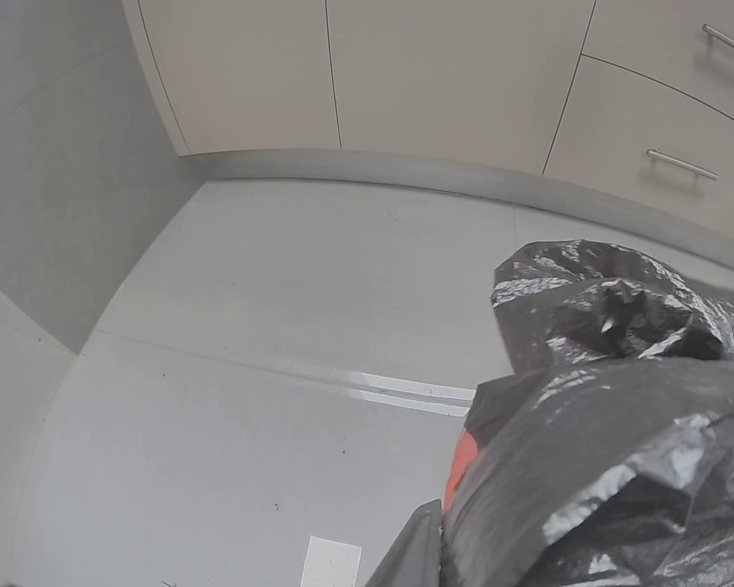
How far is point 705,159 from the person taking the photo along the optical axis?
0.331 m

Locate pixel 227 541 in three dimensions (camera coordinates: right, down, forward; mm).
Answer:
(-186, 284, 301)

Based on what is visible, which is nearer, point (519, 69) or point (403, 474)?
point (403, 474)

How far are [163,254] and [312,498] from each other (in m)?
0.583

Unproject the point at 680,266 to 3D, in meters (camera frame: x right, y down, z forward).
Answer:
(0.687, -0.095, 0.488)

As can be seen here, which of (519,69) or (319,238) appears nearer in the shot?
(519,69)

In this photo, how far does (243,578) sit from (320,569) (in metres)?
0.097

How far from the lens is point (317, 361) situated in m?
0.441

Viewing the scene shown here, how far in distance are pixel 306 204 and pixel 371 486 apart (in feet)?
1.834

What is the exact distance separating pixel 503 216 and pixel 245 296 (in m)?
0.512

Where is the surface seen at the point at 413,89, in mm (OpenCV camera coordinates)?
(60, -334, 471)

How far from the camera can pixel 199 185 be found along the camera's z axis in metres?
0.785

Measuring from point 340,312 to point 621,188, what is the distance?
549 millimetres

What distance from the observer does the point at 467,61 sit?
41.0 cm

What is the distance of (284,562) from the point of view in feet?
0.919

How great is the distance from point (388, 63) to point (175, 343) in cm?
55.3

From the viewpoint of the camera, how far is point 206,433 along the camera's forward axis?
0.392 meters

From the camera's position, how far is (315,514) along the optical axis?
1.025 ft

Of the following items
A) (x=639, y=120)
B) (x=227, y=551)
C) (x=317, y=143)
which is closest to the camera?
(x=227, y=551)

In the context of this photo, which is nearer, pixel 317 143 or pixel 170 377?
pixel 170 377

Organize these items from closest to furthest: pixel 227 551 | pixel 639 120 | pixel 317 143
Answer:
pixel 227 551 → pixel 639 120 → pixel 317 143

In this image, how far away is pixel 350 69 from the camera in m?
0.474

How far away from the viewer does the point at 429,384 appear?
39.9cm
